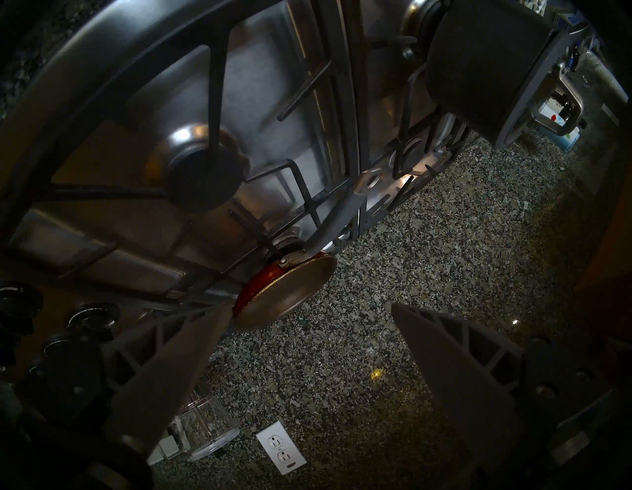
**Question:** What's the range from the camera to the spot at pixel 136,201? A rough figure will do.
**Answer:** 17 centimeters

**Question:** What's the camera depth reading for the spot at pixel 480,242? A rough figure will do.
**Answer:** 54 centimeters

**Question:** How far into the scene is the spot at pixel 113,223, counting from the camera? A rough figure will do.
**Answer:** 17 centimeters

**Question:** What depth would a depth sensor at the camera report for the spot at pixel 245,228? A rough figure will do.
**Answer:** 28 centimeters

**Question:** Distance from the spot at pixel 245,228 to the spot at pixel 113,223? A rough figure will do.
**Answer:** 13 centimeters

